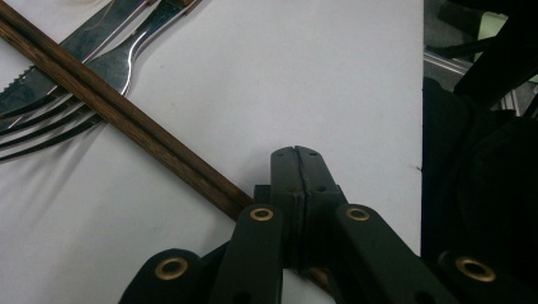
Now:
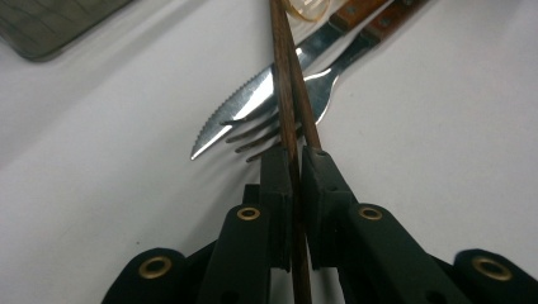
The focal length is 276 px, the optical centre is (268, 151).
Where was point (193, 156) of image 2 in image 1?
out of view
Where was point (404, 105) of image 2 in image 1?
[220, 68]
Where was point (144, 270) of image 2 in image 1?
on the gripper
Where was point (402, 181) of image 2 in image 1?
[222, 144]
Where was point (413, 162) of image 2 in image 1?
[232, 123]
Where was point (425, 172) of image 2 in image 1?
[246, 130]
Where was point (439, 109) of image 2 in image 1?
[256, 65]
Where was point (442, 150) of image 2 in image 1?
[261, 104]
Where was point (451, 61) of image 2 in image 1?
[265, 18]
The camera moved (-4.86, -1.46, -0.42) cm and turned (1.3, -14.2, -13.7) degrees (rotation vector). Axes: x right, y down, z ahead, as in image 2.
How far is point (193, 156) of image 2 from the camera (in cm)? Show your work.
Match in image 1: out of view, so can't triangulate
Depth by eye ≈ 12.0 cm
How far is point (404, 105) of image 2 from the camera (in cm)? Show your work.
Match in image 1: (220, 68)
Lens distortion: small
With the camera's turn undone = (220, 68) rotated by (-1.3, 14.2, 13.7) degrees = (308, 74)
Disparity in x = 308 − 404 = -96 px
Pixels from centre = 308 − 268 = 40 px
Depth = (focal length × move right − pixels from centre × move ahead) ÷ disparity = (276 × (-4.86) − 40 × (-0.42)) ÷ (-96) = (-1341.36 − (-16.8)) ÷ (-96) = -1324.56 ÷ (-96) = 13.8 cm
